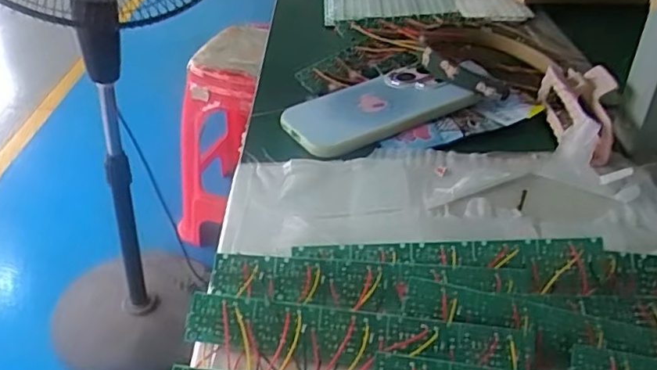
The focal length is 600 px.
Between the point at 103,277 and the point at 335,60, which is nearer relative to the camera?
the point at 335,60

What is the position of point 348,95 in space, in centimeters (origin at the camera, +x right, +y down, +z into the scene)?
(1.8, -7.9, 52.4)

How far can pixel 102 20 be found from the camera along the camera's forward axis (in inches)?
30.91

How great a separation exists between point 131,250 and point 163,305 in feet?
0.494

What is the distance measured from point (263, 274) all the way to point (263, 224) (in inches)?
2.67

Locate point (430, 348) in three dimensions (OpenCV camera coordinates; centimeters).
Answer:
(5.0, 8.0, 29.2)

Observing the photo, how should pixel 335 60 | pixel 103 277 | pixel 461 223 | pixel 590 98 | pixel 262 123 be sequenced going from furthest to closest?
pixel 103 277 → pixel 335 60 → pixel 262 123 → pixel 590 98 → pixel 461 223

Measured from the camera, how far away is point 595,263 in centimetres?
33.2

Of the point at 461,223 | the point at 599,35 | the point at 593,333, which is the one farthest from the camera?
the point at 599,35

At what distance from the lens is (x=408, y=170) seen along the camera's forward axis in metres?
0.442

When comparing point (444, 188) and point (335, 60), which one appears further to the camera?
point (335, 60)

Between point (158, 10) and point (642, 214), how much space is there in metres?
0.636

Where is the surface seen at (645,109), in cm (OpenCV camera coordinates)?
(23.5, -5.6, 44.3)

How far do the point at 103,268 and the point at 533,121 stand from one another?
109.8cm

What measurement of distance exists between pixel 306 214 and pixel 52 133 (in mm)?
1665

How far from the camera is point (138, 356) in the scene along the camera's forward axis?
1.198 meters

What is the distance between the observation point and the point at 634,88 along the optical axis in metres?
0.455

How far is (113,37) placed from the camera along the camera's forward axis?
80.0cm

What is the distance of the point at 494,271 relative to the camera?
0.329 meters

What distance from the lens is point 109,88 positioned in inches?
37.17

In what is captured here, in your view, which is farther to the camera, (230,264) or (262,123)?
(262,123)

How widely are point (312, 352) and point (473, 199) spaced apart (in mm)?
170

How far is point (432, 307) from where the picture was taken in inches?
11.90
